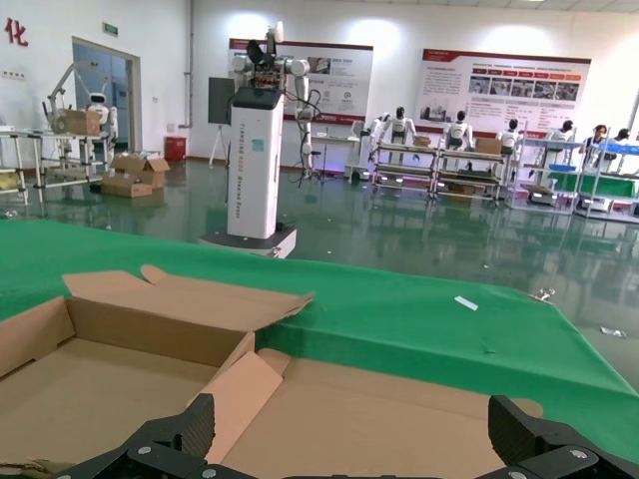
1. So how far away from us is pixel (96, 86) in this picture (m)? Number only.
5.48
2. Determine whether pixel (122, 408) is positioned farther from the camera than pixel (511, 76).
no
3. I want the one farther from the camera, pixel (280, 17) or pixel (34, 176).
pixel (280, 17)
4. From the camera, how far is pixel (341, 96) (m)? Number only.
6.33
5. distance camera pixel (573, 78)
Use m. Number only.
5.73
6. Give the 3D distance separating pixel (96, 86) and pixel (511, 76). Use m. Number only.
6.10
